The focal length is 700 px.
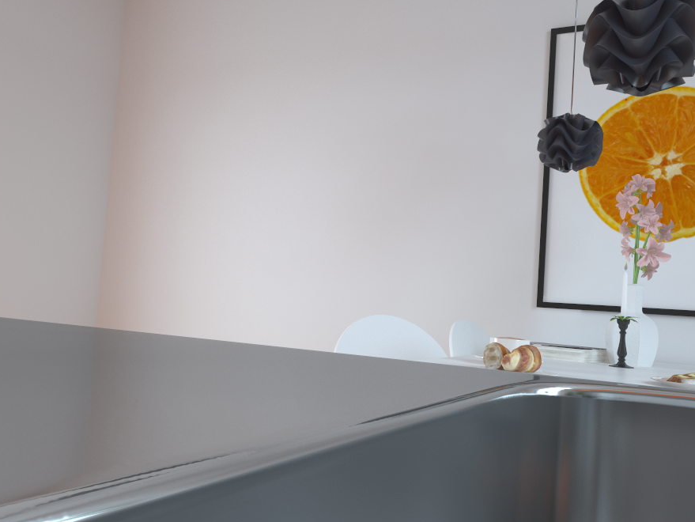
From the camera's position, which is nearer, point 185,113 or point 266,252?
point 266,252

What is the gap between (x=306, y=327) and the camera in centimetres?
306

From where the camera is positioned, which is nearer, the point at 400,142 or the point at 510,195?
the point at 510,195

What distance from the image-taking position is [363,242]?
2969mm

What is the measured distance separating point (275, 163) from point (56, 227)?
115 centimetres

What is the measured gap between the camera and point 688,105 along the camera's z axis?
2427 millimetres

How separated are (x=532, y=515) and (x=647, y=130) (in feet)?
8.32

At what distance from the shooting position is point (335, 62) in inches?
123

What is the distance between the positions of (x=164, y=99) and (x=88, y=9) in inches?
23.4

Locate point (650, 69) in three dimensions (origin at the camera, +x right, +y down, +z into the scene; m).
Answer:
(0.77, -0.49, 1.81)

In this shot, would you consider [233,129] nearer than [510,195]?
No

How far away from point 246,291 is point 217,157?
674 mm

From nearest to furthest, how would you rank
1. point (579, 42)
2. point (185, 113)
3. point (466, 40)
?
1. point (579, 42)
2. point (466, 40)
3. point (185, 113)

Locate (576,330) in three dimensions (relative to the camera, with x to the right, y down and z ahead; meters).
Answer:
(0.83, 0.25, 2.54)

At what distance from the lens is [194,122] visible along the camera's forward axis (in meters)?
3.46

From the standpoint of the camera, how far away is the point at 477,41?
2813 millimetres

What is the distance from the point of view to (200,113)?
345cm

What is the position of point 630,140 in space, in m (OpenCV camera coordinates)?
(1.00, -0.43, 2.50)

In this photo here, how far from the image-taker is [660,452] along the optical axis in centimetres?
21

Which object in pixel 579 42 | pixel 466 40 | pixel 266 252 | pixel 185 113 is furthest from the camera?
pixel 185 113

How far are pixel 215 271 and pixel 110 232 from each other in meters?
0.74

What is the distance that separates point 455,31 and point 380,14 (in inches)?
14.2

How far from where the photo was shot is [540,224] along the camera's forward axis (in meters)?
2.63
